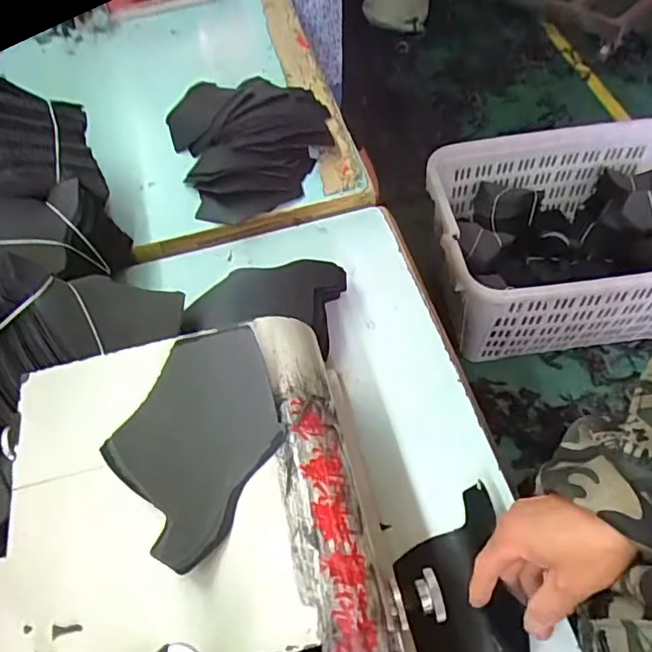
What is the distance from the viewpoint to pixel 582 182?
152.4 centimetres

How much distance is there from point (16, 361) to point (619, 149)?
1.527 meters

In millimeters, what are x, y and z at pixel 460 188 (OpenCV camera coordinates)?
(357, -367, 1477)

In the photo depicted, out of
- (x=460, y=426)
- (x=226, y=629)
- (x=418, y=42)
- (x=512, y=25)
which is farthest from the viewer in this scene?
(x=418, y=42)

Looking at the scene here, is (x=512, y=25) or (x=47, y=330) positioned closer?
(x=47, y=330)

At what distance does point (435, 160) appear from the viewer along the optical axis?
54.02 inches

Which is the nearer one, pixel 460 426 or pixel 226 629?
pixel 226 629

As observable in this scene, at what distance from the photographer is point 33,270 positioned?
1.488ft

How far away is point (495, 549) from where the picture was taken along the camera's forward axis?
38.0 cm

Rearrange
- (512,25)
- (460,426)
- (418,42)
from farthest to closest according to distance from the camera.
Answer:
(418,42), (512,25), (460,426)

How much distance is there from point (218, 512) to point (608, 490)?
0.239 meters

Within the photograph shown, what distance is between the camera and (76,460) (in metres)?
0.368

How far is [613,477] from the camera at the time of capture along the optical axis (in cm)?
33.9

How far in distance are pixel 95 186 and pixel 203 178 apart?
12.9cm

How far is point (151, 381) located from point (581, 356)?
1.267 meters

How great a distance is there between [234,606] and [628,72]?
252.3cm

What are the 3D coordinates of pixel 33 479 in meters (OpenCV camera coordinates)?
(-0.193, 0.101, 0.366)

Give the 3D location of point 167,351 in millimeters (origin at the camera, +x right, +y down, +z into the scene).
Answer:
(-116, 18, 406)

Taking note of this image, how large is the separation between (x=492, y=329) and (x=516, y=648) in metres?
0.941

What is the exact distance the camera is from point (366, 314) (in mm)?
592

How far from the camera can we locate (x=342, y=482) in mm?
361

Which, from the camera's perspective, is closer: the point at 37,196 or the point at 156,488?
the point at 156,488

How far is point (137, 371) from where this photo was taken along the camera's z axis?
404 millimetres
